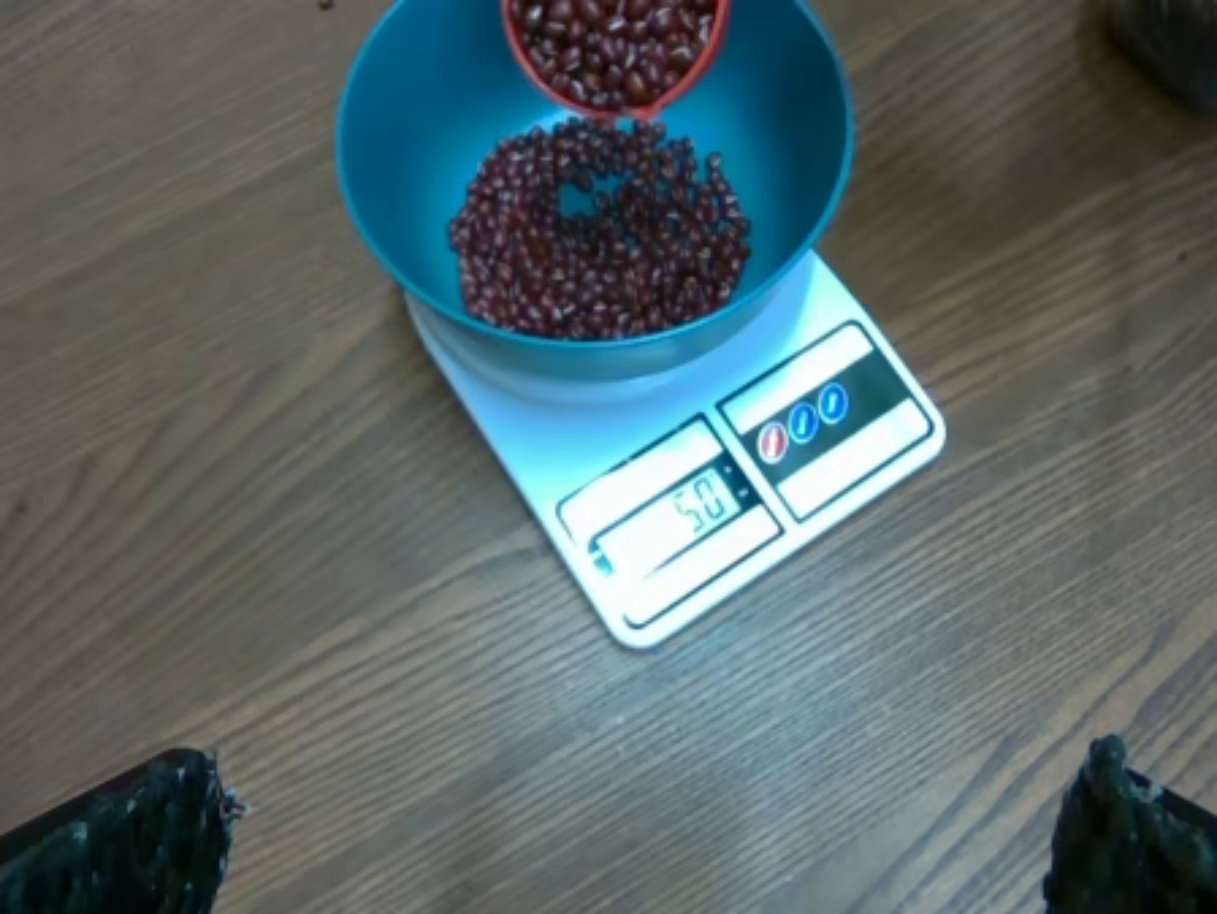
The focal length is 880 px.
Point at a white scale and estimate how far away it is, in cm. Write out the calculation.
Pixel: (689, 470)
Edge pixels: (516, 483), (833, 275)
Span in the image = √((833 − 516)² + (483 − 275)²) = 379 px
Real span ≈ 15.0 cm
Distance = focal length × real span / span in the image = 880 × 15.0 / 379 = 34.8 cm
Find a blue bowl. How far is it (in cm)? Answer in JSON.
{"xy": [443, 96], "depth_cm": 32.1}
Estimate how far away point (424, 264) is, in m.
0.313
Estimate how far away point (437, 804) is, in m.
0.314
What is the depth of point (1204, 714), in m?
0.320
